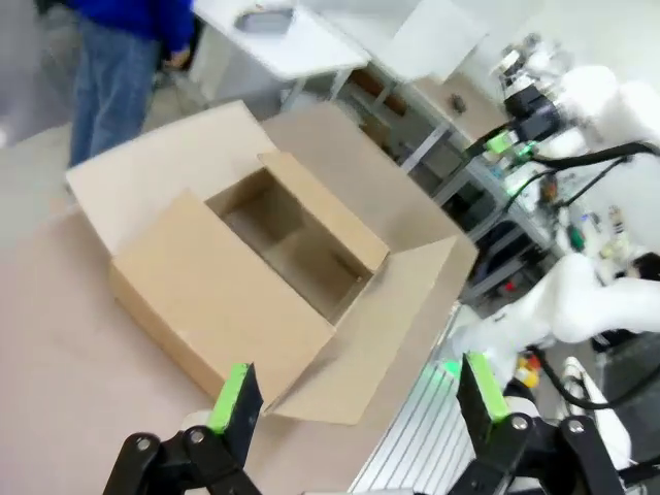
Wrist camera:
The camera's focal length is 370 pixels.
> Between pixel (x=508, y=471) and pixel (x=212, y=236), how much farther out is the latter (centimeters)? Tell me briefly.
Looks like 34.0 cm.
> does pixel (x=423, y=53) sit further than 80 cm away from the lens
Yes.
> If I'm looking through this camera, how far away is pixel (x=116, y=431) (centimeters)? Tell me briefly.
That's 37.2 cm.
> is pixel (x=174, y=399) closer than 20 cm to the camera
No.
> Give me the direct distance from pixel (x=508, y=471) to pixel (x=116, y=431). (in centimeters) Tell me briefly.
About 46.2 cm, straight-line.
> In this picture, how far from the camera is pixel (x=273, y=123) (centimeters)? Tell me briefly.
About 82.6 cm.
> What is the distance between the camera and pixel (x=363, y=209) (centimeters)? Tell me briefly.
Close to 80.9 cm.
